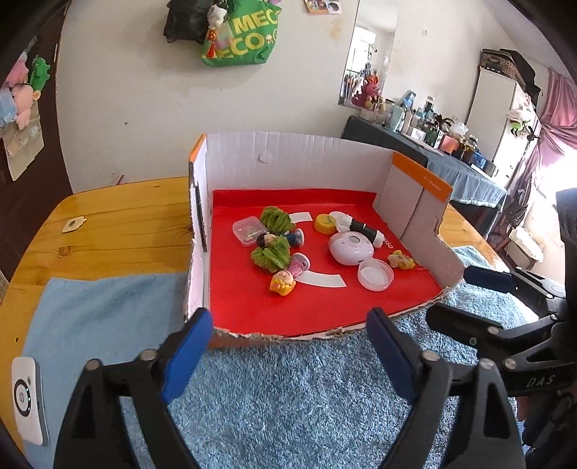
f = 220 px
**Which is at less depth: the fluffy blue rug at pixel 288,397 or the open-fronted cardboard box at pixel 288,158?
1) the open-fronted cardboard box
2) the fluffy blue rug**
2)

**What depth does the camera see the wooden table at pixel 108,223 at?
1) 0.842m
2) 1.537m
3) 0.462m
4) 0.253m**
4)

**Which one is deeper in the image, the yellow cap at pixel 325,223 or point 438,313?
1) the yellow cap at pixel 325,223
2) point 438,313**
1)

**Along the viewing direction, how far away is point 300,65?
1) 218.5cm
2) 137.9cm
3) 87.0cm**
3)

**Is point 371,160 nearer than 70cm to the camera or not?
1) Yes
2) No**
1)

